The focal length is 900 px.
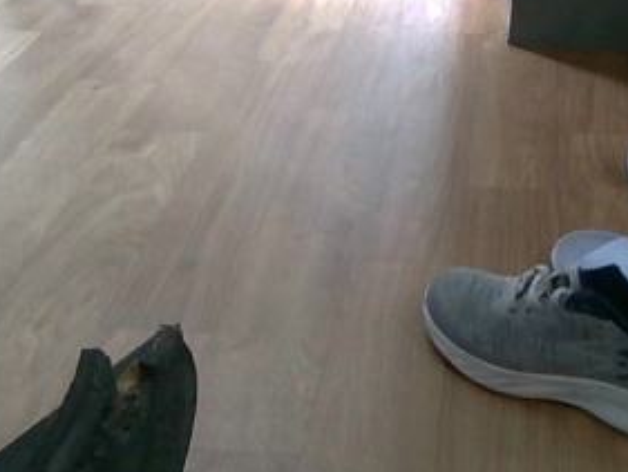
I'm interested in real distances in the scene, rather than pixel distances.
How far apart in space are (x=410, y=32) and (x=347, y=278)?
0.582m

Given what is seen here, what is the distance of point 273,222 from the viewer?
94.3 cm

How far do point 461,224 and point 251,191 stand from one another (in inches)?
9.33

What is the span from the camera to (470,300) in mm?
740

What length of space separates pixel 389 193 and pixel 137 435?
0.890 metres

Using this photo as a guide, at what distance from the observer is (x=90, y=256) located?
92.5cm

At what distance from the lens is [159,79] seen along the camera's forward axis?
124.3cm

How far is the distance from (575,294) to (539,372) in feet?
0.228

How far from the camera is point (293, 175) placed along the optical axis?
3.340 feet

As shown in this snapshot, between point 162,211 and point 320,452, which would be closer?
point 320,452

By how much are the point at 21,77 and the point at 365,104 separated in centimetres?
48.0

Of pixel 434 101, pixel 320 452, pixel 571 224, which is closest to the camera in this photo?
pixel 320 452

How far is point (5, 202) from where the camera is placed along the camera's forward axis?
3.342 feet

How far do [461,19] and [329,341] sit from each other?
28.53 inches

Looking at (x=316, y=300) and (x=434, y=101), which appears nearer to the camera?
(x=316, y=300)

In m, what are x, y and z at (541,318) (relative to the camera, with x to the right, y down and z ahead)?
(0.180, 0.066, 0.694)

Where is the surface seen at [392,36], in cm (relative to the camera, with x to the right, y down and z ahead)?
(11.6, -29.4, 130.6)

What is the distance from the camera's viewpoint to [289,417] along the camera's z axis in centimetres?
73.8

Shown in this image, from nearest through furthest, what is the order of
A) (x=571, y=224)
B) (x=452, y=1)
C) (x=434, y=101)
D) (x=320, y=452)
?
(x=320, y=452)
(x=571, y=224)
(x=434, y=101)
(x=452, y=1)

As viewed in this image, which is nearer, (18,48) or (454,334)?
(454,334)

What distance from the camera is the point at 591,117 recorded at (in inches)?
42.04

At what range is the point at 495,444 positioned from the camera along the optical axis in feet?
2.276

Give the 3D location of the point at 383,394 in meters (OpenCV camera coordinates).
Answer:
(0.059, 0.130, 0.745)
